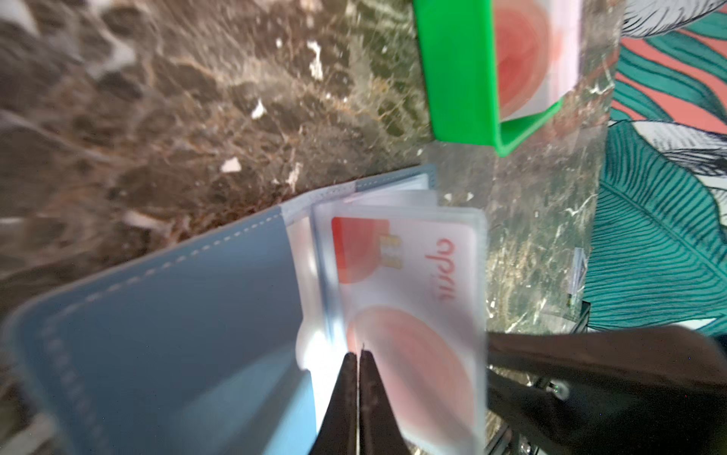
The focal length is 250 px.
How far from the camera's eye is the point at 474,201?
18.7 cm

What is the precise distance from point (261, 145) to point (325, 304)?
68mm

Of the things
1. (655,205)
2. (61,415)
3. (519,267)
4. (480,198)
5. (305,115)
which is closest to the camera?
(61,415)

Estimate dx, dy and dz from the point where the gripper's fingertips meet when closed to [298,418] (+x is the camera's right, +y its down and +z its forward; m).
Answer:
(-0.026, 0.030, 0.016)

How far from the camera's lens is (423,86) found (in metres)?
0.138

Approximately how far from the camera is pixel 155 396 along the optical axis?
0.075 meters

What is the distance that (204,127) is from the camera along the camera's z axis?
77mm

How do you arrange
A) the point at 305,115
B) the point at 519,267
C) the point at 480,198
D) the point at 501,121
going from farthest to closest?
1. the point at 519,267
2. the point at 480,198
3. the point at 501,121
4. the point at 305,115

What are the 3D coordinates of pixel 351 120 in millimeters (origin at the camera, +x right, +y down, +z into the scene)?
(-2, -41, 111)

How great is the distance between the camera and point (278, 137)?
92 mm

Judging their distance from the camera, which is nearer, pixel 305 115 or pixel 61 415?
pixel 61 415

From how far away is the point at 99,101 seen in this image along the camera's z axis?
63 mm

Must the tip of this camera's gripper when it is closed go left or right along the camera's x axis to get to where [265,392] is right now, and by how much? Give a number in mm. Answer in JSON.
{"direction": "left", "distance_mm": 35}

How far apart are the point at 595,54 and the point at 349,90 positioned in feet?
1.394

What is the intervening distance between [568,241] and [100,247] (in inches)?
19.31

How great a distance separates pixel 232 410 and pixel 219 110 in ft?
0.317

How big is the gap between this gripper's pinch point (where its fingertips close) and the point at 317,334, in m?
0.025

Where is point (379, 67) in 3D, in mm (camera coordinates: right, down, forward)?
(11, -66, 117)

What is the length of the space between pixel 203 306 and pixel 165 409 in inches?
1.17

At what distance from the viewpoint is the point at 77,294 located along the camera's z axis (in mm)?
63

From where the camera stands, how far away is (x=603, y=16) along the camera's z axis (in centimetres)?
34.1

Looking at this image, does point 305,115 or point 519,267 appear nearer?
point 305,115

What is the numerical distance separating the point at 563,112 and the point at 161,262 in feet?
1.271

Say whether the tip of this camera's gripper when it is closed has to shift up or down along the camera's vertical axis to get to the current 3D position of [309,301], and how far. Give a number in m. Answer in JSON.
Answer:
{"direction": "up", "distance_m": 0.018}

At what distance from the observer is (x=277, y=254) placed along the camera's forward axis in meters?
0.096

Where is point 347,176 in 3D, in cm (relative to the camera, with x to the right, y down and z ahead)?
(-0.4, -1.9, 11.3)
